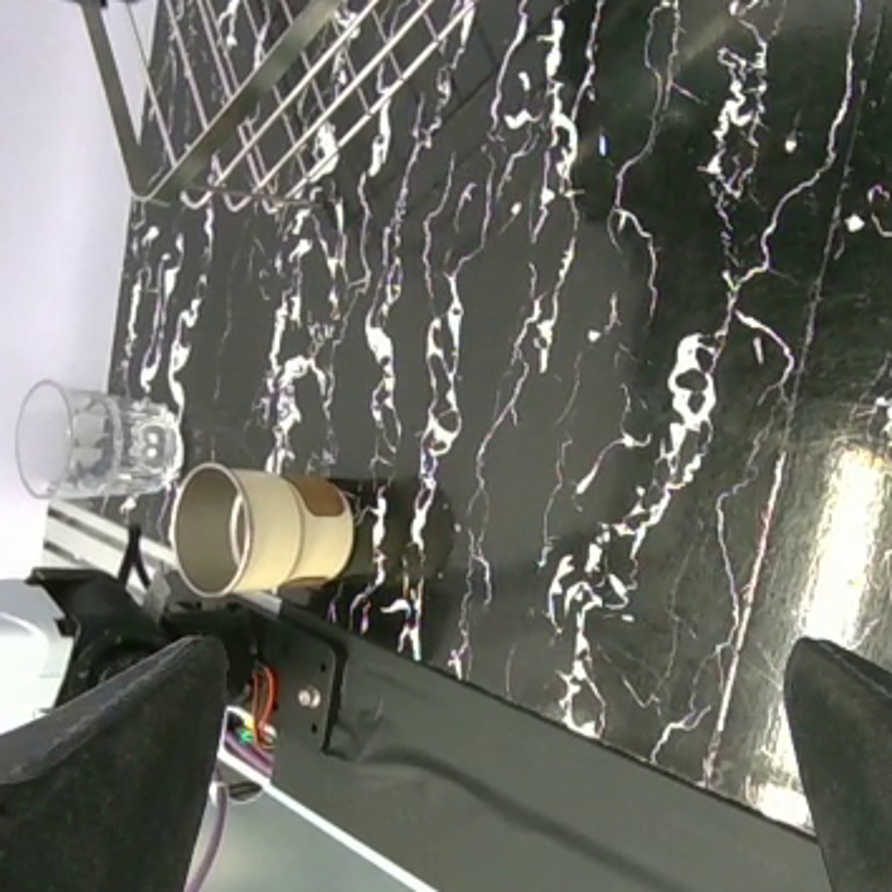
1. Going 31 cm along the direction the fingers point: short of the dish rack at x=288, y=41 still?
yes
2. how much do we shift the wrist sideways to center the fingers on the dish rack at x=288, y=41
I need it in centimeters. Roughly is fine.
left 11
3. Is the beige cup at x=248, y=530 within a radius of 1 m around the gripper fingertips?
yes
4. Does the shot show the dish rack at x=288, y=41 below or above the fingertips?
above
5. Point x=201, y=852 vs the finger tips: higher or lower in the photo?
lower
